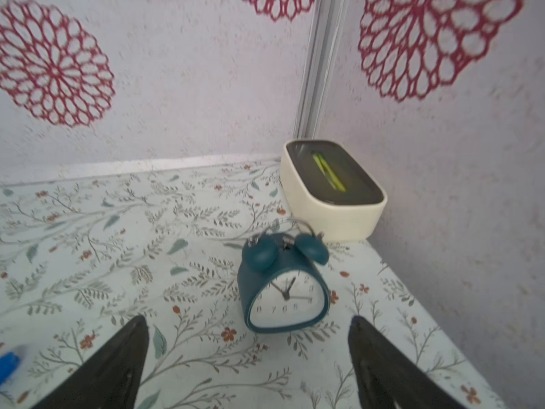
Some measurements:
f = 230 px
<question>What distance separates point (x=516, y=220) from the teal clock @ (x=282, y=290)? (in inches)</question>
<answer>9.1in</answer>
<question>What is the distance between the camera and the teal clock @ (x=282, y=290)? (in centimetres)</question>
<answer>23.1cm</answer>
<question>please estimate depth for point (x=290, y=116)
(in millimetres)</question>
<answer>536mm</answer>
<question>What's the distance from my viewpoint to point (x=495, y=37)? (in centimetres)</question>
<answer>23.7cm</answer>
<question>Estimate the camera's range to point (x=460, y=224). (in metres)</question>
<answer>0.291m</answer>
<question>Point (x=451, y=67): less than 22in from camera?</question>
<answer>yes</answer>
